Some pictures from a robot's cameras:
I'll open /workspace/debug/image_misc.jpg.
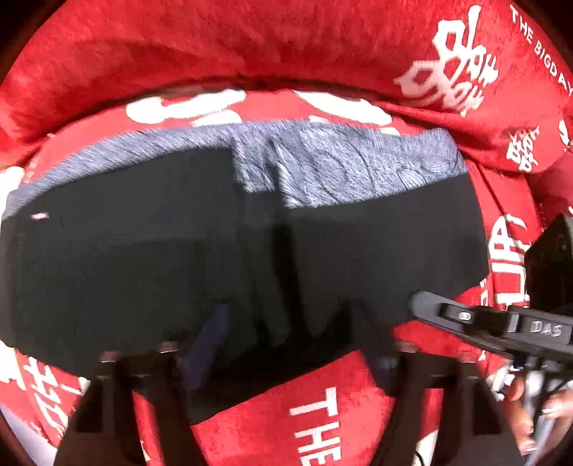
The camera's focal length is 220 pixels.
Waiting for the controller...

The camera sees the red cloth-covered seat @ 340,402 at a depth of 143 millimeters.
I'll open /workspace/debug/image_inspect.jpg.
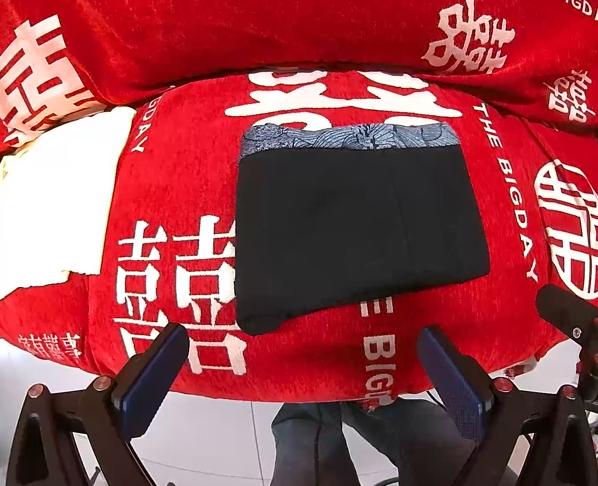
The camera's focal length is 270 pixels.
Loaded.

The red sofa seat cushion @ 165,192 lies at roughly 369 millimeters from the camera.
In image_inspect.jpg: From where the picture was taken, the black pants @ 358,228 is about 267 millimeters away.
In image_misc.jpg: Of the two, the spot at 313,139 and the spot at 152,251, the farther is the spot at 313,139.
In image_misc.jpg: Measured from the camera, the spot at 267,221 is 149 millimeters away.
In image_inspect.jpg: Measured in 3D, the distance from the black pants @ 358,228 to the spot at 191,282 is 217 millimeters.
